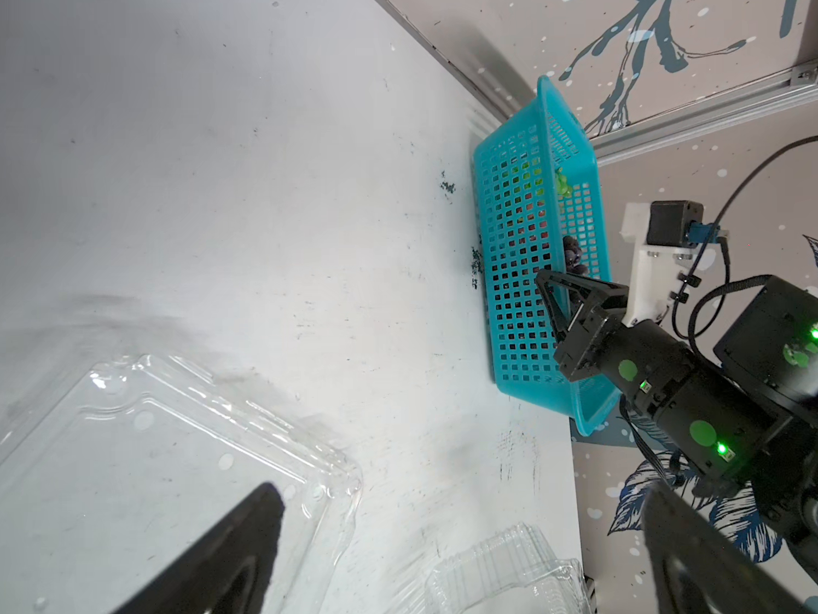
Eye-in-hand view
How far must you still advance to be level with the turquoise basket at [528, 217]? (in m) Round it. 0.33 m
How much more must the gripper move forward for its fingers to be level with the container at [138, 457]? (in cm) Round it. 6 cm
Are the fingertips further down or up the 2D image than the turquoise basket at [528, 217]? Down
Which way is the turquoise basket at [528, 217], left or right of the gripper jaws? Right
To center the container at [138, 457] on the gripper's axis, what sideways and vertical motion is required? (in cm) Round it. Left 15 cm, down 5 cm
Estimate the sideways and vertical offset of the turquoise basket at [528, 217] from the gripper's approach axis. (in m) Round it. Right 0.08 m, down 0.03 m
